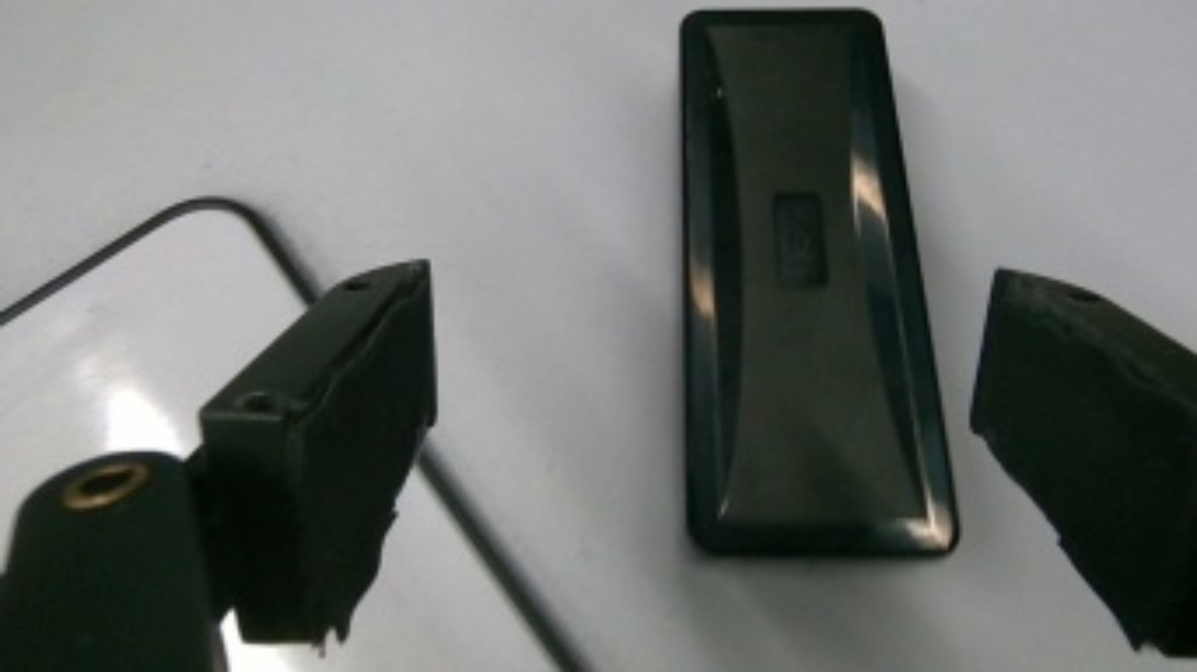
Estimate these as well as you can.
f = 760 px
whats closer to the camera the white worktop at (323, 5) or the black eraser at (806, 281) It looks like the black eraser is nearer.
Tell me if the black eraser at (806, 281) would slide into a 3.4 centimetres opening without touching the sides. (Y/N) N
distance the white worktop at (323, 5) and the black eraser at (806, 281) approx 165 millimetres
